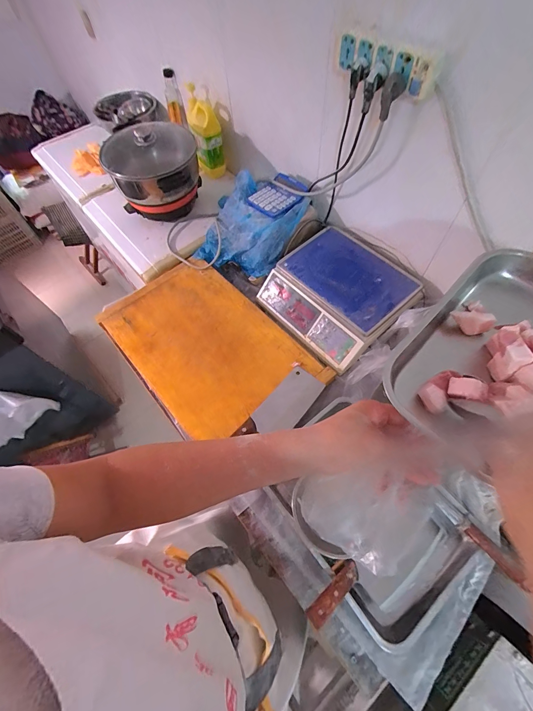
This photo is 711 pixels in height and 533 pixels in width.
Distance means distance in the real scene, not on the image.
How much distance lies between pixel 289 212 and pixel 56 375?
3.297ft

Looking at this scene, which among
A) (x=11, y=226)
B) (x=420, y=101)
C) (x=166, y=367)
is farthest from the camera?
(x=11, y=226)

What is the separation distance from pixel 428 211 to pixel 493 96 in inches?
9.03

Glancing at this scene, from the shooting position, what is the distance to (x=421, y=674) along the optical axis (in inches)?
20.86

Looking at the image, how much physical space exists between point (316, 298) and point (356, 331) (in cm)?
14.1

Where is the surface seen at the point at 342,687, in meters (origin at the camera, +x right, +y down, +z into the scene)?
(0.185, 0.806, 0.751)

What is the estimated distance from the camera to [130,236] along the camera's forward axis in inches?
42.88

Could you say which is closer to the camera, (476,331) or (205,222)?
(476,331)

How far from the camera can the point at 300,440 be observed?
36.0cm

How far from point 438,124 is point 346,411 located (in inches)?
23.17

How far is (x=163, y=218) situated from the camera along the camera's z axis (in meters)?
1.05

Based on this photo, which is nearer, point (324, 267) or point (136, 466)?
point (136, 466)

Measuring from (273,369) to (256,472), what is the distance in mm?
427

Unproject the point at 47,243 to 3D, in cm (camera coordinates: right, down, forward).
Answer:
(-154.4, -79.2, 218.4)

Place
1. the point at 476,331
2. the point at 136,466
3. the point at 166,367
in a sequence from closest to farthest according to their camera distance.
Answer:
1. the point at 136,466
2. the point at 476,331
3. the point at 166,367

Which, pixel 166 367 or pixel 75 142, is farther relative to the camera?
pixel 75 142

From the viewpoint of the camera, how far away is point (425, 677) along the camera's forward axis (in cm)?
52.7

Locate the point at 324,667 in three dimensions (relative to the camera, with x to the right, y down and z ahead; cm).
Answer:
(21.9, 117.1, 116.3)

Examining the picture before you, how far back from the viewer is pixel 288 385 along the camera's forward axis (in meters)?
0.74

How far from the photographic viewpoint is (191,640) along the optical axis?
292 millimetres

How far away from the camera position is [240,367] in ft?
2.58

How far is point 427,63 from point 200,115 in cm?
78.4

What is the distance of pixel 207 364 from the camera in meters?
0.79
